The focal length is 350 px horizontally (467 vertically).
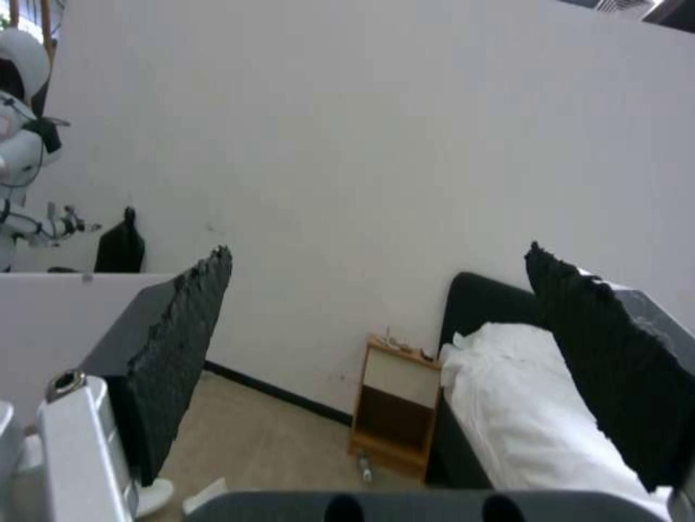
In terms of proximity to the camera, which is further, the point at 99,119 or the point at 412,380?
the point at 99,119

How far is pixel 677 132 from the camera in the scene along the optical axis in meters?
1.927

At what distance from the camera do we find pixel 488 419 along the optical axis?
1.073 meters

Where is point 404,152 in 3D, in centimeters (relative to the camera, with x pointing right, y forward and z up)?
(32.4, 207.6, 48.5)

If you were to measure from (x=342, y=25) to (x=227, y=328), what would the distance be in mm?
1533

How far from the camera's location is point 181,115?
2208mm

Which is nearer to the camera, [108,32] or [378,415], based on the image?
[378,415]

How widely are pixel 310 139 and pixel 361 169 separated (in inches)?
13.24

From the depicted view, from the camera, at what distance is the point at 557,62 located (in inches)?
77.84

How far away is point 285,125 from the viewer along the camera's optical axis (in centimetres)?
214.2

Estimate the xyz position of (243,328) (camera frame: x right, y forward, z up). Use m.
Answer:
(-0.648, 2.161, -0.301)

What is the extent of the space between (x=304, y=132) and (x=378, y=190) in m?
0.520

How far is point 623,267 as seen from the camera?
197.9cm

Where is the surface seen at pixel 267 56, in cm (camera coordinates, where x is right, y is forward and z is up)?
(-49.8, 214.1, 94.2)

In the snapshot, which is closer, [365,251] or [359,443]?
[359,443]

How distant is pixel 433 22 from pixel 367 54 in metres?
0.401

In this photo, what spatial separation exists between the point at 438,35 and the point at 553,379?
4.964ft

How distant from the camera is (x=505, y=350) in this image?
5.144 ft

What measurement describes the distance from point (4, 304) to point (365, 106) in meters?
1.723

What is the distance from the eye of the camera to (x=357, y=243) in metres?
2.121

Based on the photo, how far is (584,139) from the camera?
6.480 ft
